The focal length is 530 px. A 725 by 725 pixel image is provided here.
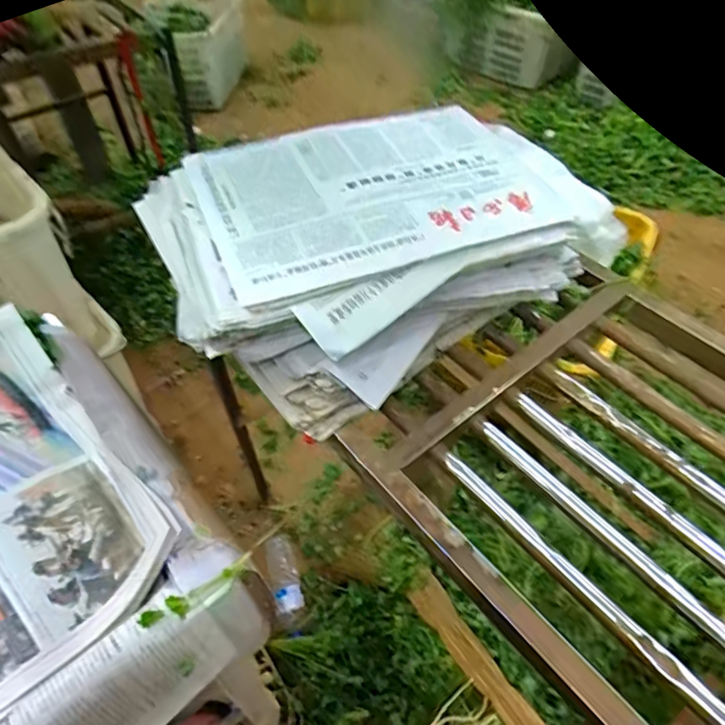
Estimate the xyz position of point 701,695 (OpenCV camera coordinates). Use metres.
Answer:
(0.273, 0.267, 0.426)

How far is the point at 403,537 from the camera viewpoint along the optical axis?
1168mm

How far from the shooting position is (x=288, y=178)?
640 mm

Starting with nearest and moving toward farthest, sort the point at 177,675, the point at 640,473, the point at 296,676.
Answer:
1. the point at 177,675
2. the point at 296,676
3. the point at 640,473

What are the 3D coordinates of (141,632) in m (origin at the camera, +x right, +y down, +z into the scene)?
(-0.179, 0.218, 0.428)

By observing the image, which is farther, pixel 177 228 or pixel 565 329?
pixel 565 329

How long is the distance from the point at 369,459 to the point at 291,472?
0.930 metres

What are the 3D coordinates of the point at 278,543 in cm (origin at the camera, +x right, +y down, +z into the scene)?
(-20.0, 43.2, 126.8)

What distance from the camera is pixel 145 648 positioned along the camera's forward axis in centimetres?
43.0

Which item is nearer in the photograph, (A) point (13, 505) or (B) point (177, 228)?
(A) point (13, 505)

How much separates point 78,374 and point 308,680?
32.19 inches

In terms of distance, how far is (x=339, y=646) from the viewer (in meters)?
1.107

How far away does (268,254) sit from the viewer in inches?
21.06

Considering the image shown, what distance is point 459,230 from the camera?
1.917ft

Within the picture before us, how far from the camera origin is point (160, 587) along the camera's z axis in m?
0.461

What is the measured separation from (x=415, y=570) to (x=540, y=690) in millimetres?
327

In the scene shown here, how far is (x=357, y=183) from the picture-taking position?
625 millimetres

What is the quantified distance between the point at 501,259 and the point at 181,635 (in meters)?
0.489

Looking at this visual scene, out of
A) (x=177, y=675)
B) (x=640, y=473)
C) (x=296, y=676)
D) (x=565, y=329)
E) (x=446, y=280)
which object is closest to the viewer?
(x=177, y=675)

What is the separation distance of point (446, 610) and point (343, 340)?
0.724 m

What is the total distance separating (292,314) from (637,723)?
1.411ft

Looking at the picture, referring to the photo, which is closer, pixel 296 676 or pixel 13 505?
pixel 13 505

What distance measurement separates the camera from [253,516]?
4.356 ft
